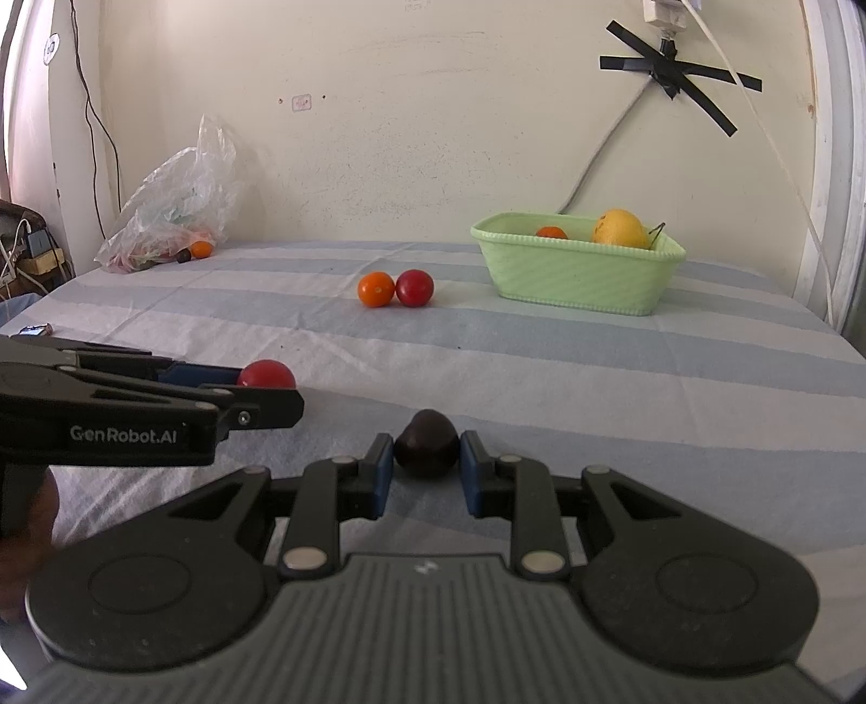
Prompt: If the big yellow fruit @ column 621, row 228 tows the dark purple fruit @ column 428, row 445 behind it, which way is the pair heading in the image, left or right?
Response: right

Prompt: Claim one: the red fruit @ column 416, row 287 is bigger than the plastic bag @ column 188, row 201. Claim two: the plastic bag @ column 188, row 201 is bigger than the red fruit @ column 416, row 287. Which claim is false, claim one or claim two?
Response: claim one

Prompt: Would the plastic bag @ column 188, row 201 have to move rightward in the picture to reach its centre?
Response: yes

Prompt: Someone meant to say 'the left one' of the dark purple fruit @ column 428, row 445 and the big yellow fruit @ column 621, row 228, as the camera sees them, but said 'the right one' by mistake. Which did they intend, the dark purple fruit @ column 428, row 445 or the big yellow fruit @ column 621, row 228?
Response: the dark purple fruit

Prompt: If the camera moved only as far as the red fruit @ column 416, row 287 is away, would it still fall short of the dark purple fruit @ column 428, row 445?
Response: no

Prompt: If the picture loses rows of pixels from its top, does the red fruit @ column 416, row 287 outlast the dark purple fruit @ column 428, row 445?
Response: no

